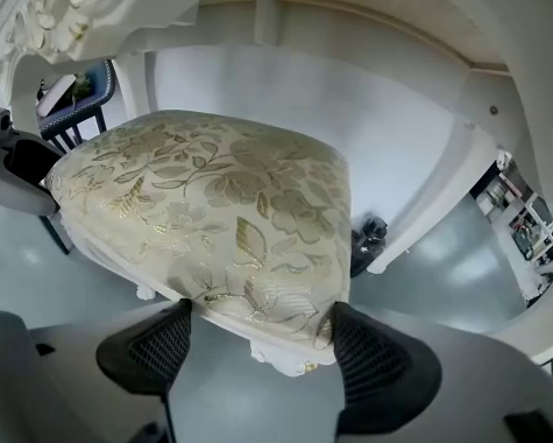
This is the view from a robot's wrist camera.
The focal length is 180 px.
**At what distance from the camera does the point at [320, 344] appear? A rough figure will do.**
78 millimeters

**What's the distance from my viewpoint to the point at [243, 209]? A rough figure will do.**
95 millimeters

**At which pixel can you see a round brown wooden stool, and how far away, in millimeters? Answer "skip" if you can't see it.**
skip

**Check whether the camera can see a stool. Return a boolean.**
True

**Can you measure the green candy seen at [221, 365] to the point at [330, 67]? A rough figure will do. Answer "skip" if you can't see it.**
skip

